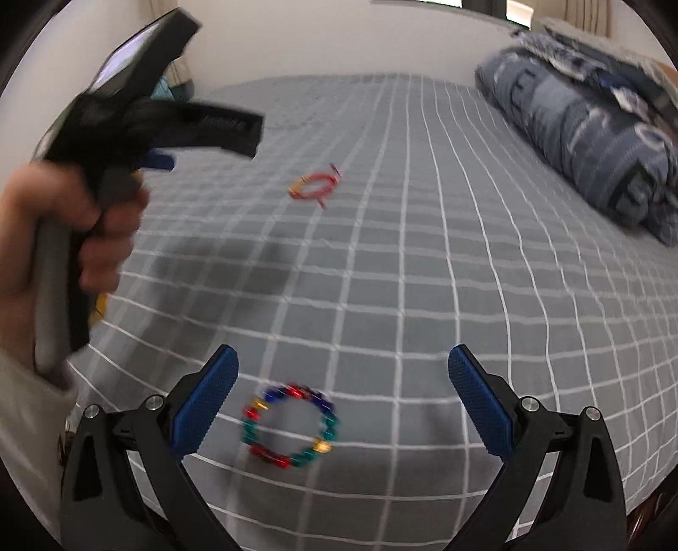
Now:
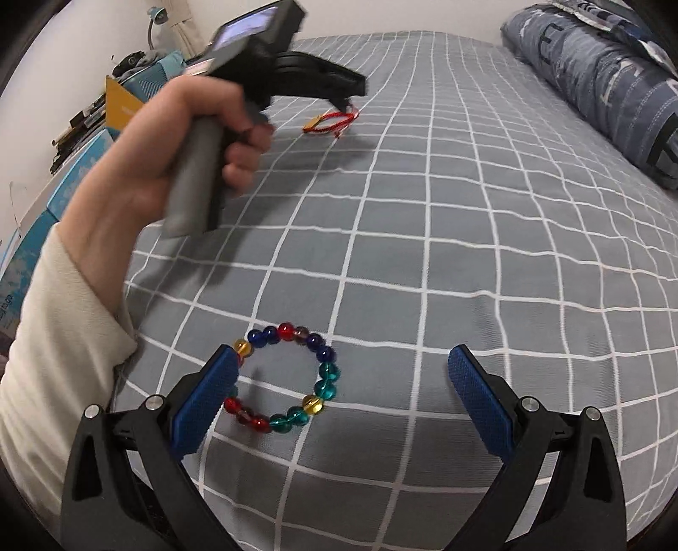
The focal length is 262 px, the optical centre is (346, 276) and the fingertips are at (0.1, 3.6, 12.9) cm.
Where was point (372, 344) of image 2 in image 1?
[362, 398]
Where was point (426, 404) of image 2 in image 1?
[408, 440]
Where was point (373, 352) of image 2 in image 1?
[363, 404]
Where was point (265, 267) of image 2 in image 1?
[267, 335]
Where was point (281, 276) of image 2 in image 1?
[282, 344]
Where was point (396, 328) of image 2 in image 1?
[380, 385]
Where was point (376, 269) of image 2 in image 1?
[360, 338]
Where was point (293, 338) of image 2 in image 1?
[299, 395]
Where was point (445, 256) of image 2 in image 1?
[417, 326]
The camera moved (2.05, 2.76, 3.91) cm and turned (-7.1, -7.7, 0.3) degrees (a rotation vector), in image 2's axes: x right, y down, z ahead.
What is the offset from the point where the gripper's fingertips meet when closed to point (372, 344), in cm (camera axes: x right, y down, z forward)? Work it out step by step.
In image 1: (362, 398)
Lens distortion: small
Without the rotation = (362, 398) rotated by (7.1, 7.7, -0.3) degrees = (397, 362)
Parallax in x = 397 - 372 = 25 px
Pixels from centre = 397 - 346 = 51 px
Depth = (focal length · move right - pixels from centre · move ahead) / parallax = (262 · 2.05 - 51 · 3.91) / 25 = (537.1 - 199.41) / 25 = 337.69 / 25 = 13.5 cm
Right of the camera = (x - centre x) · depth / focal length = (372 - 346) · 13.5 / 262 = 1.3 cm
Down from the camera = (y - centre y) · depth / focal length = (344 - 276) · 13.5 / 262 = 3.5 cm
Offset = (right, down, depth) - fingertips = (1.3, 3.5, 13.5) - (0.1, 3.6, 12.9) = (1.2, -0.1, 0.6) cm
Between the fingers? maybe
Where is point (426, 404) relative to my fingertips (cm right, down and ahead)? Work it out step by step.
In image 1: (408, 440)
Lens distortion: too large to triangulate
Estimated depth ≈ 11.1 cm
Right of the camera ≈ 3.8 cm
Down from the camera ≈ 6.2 cm
Offset = (right, down, depth) - fingertips = (3.8, 6.2, 11.1) - (0.1, 3.6, 12.9) = (3.7, 2.6, -1.8) cm
Between the fingers? no
